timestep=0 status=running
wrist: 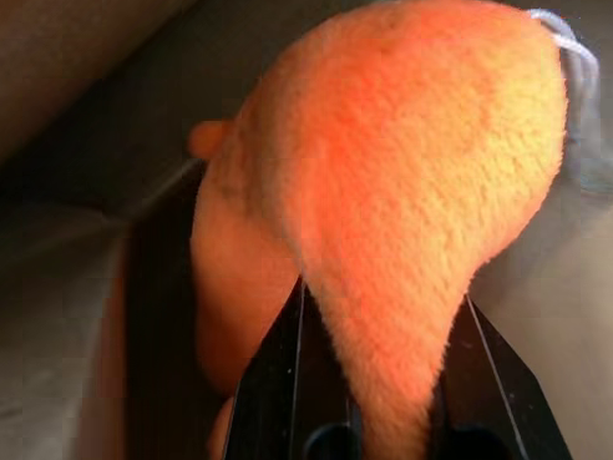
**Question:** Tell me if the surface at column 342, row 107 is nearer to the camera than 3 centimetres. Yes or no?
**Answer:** no

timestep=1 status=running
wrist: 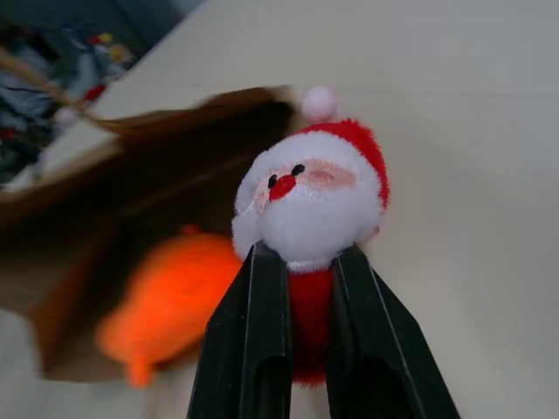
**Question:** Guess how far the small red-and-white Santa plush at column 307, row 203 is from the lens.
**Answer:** 8.0 centimetres

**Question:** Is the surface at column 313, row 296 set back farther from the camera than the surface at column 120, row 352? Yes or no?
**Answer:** no

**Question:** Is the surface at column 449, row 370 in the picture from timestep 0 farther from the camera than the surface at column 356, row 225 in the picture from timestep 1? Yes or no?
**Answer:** no

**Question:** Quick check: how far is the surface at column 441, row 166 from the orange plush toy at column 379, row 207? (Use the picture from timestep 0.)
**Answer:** 1.0 centimetres

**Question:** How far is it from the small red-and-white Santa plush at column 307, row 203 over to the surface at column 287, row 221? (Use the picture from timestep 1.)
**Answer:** 0.6 centimetres

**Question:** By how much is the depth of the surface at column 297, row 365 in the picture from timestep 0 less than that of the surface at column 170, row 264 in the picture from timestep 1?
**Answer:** 12.4 centimetres

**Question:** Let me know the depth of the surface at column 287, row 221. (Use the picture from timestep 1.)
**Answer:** 8.0 centimetres

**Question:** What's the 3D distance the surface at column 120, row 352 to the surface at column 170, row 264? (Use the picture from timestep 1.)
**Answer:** 5.2 centimetres

